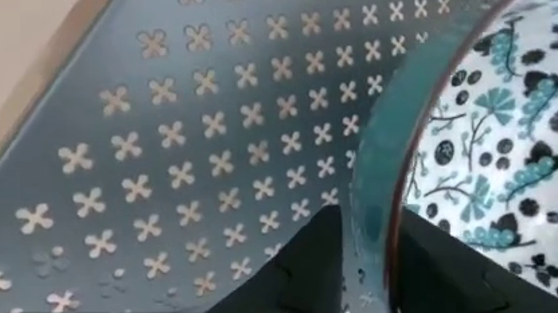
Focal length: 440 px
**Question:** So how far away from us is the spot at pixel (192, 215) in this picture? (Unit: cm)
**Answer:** About 12.1 centimetres from the camera.

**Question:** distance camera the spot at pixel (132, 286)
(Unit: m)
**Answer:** About 0.118 metres from the camera.

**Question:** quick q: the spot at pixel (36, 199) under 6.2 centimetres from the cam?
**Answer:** No.

